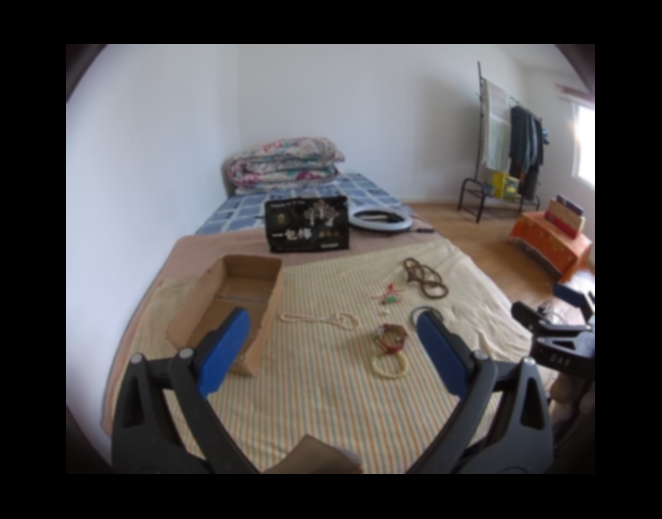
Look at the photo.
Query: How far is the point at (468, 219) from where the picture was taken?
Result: 1633 millimeters
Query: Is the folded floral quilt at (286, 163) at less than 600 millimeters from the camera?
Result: no
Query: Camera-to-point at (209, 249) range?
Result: 593 millimeters
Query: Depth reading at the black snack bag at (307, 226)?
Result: 562 millimeters
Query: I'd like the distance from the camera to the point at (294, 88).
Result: 1251 millimeters
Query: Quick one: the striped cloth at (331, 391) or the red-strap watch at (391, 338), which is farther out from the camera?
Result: the red-strap watch
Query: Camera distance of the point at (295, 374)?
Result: 275 millimeters
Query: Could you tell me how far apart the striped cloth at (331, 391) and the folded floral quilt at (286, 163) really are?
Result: 1226 millimeters
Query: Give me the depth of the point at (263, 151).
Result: 1081 millimeters
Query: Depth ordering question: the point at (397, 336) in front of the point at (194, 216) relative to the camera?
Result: yes
